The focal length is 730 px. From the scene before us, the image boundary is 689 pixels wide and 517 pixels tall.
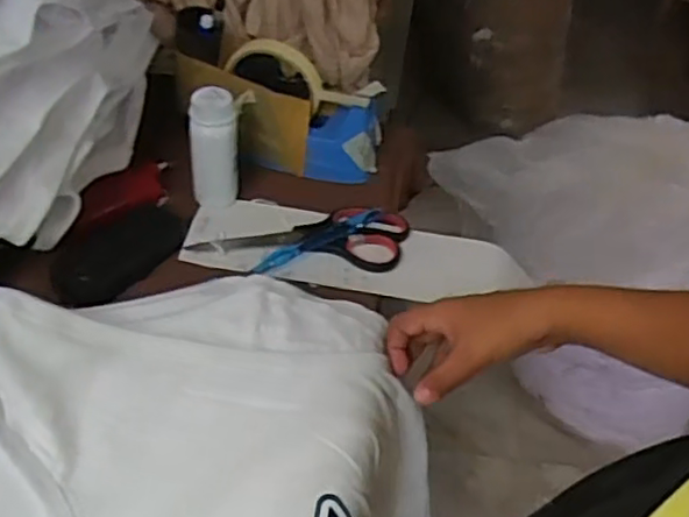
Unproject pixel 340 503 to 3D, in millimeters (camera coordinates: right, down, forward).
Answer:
(-3, 153, 454)

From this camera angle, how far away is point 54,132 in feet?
1.596

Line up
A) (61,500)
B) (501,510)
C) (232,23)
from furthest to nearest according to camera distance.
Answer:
(501,510) > (232,23) > (61,500)

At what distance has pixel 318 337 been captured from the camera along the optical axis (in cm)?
51.8

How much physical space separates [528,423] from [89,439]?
116.4 centimetres

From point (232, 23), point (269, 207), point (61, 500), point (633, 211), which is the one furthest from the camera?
point (633, 211)

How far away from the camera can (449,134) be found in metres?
2.081

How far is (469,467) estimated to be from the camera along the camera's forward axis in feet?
4.592

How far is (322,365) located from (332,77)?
0.433m

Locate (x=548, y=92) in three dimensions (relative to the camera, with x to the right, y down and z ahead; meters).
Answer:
(0.572, -0.464, 2.037)

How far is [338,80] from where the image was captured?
0.837 meters

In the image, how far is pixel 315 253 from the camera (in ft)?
1.976

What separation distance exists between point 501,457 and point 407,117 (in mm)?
1042

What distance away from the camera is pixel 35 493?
42.9 centimetres

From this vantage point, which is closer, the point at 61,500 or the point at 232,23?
the point at 61,500

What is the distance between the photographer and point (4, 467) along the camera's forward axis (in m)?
0.430

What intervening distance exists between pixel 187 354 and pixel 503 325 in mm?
216

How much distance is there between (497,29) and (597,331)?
149.5 cm

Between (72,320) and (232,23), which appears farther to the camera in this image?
(232,23)

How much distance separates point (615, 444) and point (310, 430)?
1159 millimetres

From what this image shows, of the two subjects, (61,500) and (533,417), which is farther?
(533,417)

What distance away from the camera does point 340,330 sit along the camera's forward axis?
532 millimetres

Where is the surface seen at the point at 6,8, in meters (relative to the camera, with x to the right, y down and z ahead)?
(-0.203, -0.150, 0.437)
